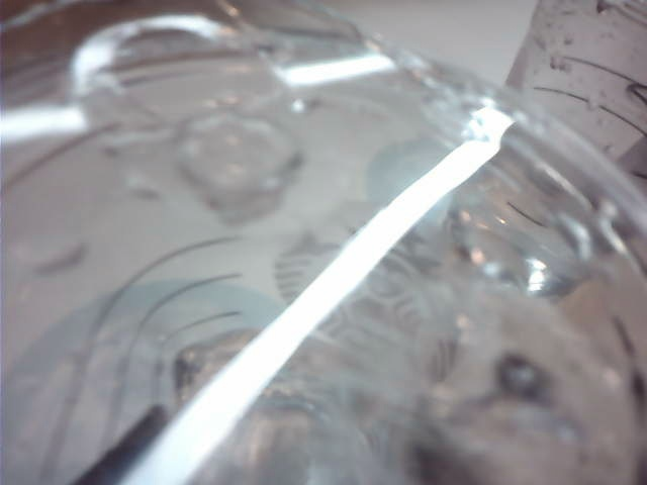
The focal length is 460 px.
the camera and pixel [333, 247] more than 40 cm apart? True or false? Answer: False.
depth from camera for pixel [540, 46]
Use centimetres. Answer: 15.4 cm.
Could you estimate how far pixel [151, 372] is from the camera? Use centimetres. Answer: 15.0 cm.
